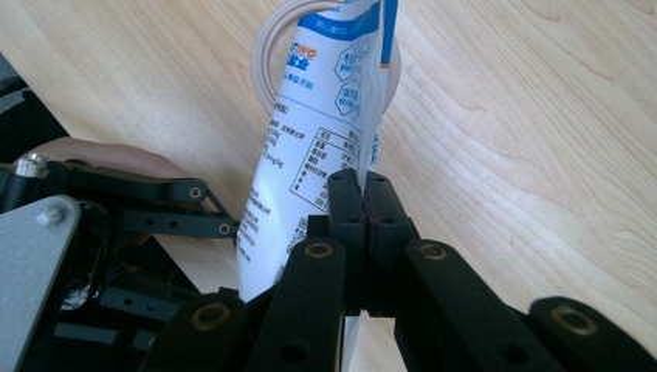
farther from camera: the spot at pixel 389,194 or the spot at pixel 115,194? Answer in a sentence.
The spot at pixel 115,194 is further away.
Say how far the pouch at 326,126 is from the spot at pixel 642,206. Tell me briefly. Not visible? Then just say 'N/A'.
Looks like 11.3 in.
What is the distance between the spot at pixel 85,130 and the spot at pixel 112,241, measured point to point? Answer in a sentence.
That's roughly 6.5 in.
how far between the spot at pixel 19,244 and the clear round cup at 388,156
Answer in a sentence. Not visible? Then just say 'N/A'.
N/A
